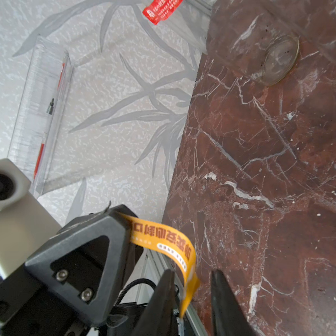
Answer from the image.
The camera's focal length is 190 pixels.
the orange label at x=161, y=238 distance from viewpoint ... 0.115 meters
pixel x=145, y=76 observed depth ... 0.597 meters
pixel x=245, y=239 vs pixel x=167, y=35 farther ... pixel x=167, y=35
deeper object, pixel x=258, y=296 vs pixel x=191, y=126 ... pixel x=191, y=126
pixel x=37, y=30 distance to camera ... 0.517 meters
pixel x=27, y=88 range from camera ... 0.517 meters
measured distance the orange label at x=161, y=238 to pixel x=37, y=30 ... 0.626 meters
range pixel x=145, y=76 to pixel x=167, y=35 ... 0.142 meters
